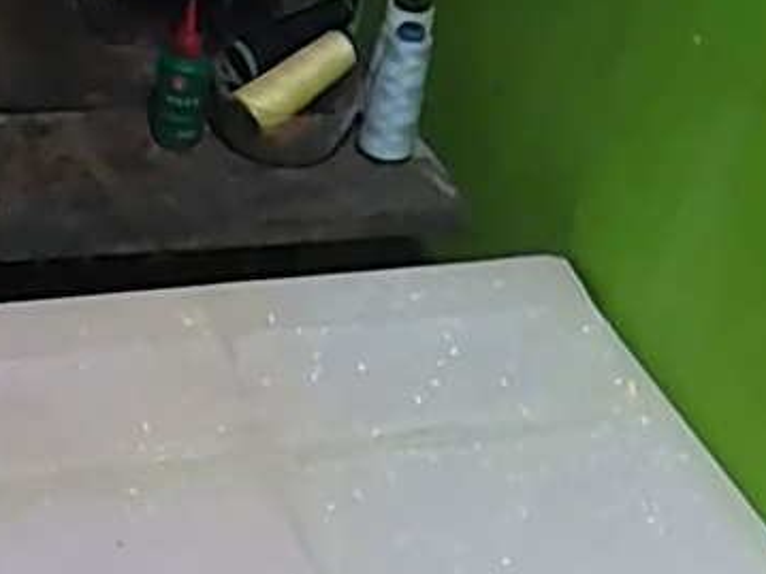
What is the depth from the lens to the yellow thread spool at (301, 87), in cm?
100.5
